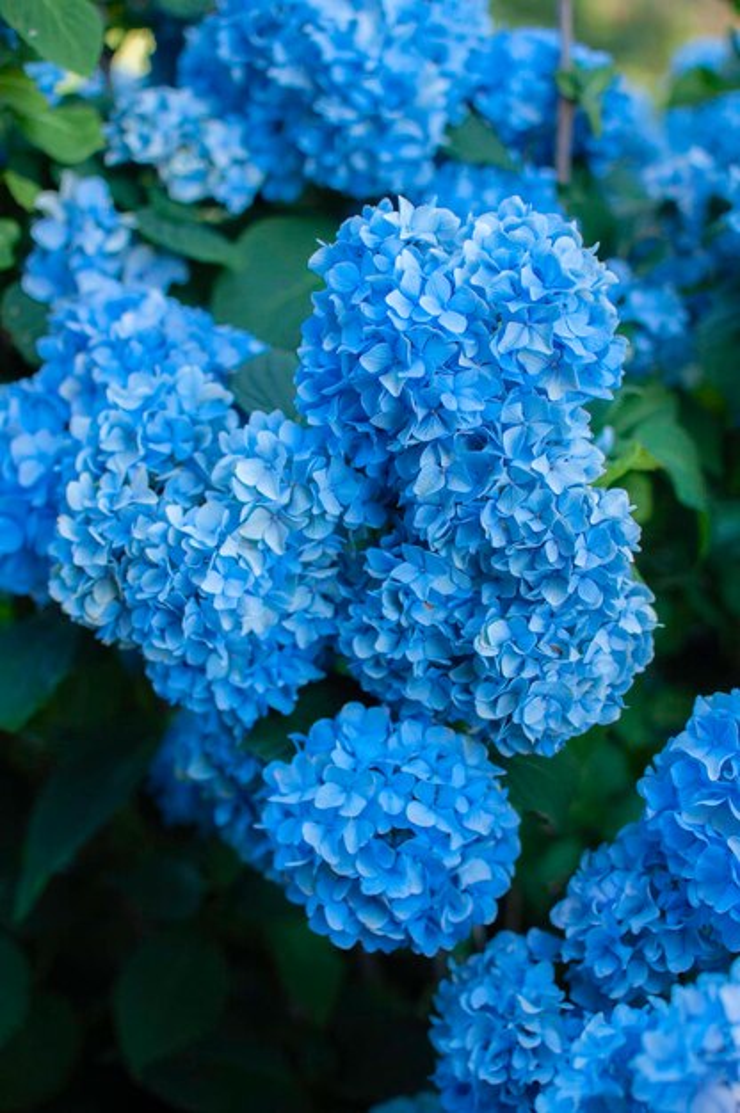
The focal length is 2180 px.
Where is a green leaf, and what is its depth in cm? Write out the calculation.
Pixel: (77, 808)
Edges: (15, 916), (128, 736)
Apparent size = sqrt((128 - 15)^2 + (916 - 736)^2) = 213 px
Physical size: about 13.8 cm
Depth = focal length * physical size / apparent size = 2180 * 13.8 / 213 = 141.2 cm
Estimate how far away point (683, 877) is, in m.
1.095
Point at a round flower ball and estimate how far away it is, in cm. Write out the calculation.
Pixel: (390, 831)
Edges: (274, 761), (497, 907)
Apparent size = sqrt((497 - 274)^2 + (907 - 761)^2) = 267 px
Physical size: about 13.5 cm
Depth = focal length * physical size / apparent size = 2180 * 13.5 / 267 = 110.2 cm
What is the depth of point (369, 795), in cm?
109.1
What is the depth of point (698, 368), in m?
1.498
